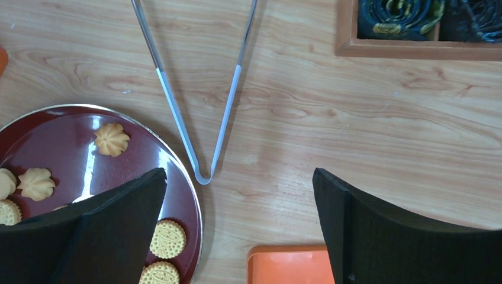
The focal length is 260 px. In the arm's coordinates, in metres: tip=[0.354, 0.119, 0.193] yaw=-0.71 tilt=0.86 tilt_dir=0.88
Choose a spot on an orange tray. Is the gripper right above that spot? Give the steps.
Orange tray: at (288, 264)
Where the gripper would land: (247, 154)
Offset right in the image ≈ 0.054 m
Offset up in the image ≈ -0.143 m
Image right, in the arm's axes = (cos(yaw), sin(yaw)) = (cos(-0.71), sin(-0.71)) = (0.758, -0.652)
Image up, in the arm's axes = (-sin(yaw), cos(yaw)) = (0.652, 0.758)
Move = offset right * image right + offset up * image up = 0.054 * (0.758, -0.652) + (-0.143) * (0.652, 0.758) = (-0.052, -0.144) m
Goal = tip + move = (0.354, 0.119) + (-0.052, -0.144) = (0.302, -0.025) m
Distance to move = sqrt((-0.052)^2 + (-0.144)^2) = 0.153 m
Lined up (within 0.02 m)? 0.153 >= 0.02, so no
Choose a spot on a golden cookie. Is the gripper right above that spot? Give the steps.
Golden cookie: at (168, 242)
Where the gripper would land: (247, 154)
Offset right in the image ≈ -0.097 m
Offset up in the image ≈ -0.110 m
Image right, in the arm's axes = (cos(yaw), sin(yaw)) = (cos(-0.71), sin(-0.71)) = (0.758, -0.652)
Image up, in the arm's axes = (-sin(yaw), cos(yaw)) = (0.652, 0.758)
Move = offset right * image right + offset up * image up = -0.097 * (0.758, -0.652) + (-0.110) * (0.652, 0.758) = (-0.145, -0.020) m
Goal = tip + move = (0.354, 0.119) + (-0.145, -0.020) = (0.209, 0.099) m
Distance to move = sqrt((-0.145)^2 + (-0.020)^2) = 0.146 m
Lined up (within 0.02 m)? 0.146 >= 0.02, so no
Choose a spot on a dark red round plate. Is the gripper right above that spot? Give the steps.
Dark red round plate: at (47, 138)
Where the gripper would land: (247, 154)
Offset right in the image ≈ -0.254 m
Offset up in the image ≈ 0.020 m
Image right, in the arm's axes = (cos(yaw), sin(yaw)) = (cos(-0.71), sin(-0.71)) = (0.758, -0.652)
Image up, in the arm's axes = (-sin(yaw), cos(yaw)) = (0.652, 0.758)
Move = offset right * image right + offset up * image up = -0.254 * (0.758, -0.652) + 0.020 * (0.652, 0.758) = (-0.179, 0.181) m
Goal = tip + move = (0.354, 0.119) + (-0.179, 0.181) = (0.175, 0.300) m
Distance to move = sqrt((-0.179)^2 + 0.181^2) = 0.255 m
Lined up (within 0.02 m)? 0.255 >= 0.02, so no
